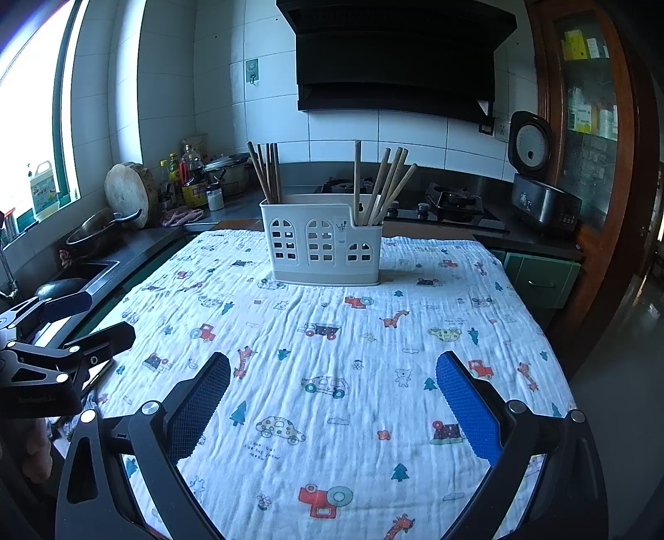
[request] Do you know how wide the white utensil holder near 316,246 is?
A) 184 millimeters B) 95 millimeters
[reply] A
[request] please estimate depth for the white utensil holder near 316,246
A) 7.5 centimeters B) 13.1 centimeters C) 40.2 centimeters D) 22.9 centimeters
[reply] C
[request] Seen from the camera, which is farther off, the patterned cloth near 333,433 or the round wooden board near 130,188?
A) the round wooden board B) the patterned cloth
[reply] A
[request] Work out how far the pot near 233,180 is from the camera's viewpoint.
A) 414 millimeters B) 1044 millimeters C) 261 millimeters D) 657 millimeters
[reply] B
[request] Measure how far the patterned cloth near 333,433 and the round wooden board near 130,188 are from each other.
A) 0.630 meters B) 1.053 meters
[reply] B
